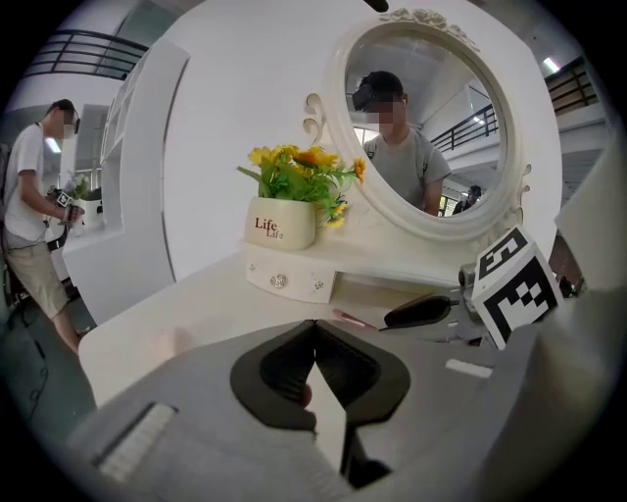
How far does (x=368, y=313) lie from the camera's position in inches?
9.56

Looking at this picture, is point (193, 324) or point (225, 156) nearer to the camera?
point (193, 324)

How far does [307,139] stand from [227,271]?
1.123 feet

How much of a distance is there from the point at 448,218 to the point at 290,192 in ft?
1.090

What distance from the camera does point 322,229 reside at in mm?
329

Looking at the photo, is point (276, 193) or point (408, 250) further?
point (408, 250)

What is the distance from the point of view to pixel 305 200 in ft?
0.748

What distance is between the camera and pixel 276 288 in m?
0.254

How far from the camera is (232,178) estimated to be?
1.416 feet

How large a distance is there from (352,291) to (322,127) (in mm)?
352

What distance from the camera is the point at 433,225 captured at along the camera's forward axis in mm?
255

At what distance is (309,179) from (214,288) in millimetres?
259

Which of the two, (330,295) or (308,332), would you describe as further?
(330,295)

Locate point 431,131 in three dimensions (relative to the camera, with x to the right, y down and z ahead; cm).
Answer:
(26.5, -26.4, 22.4)

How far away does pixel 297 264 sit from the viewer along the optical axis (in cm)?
23.2

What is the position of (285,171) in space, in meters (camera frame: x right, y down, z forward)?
(-0.041, -0.118, 0.204)

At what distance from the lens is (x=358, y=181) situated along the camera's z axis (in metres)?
0.273
